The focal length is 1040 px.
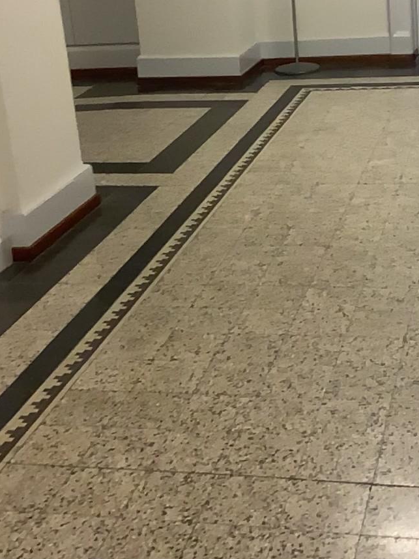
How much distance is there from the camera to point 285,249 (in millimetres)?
4179

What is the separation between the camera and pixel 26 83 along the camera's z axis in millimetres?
4358

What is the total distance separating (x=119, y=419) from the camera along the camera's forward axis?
3.10m

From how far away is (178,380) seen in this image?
130 inches

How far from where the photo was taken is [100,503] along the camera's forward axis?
274 centimetres

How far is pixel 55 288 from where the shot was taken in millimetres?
4072

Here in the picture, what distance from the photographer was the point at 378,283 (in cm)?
379

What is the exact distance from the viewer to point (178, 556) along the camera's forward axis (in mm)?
2506
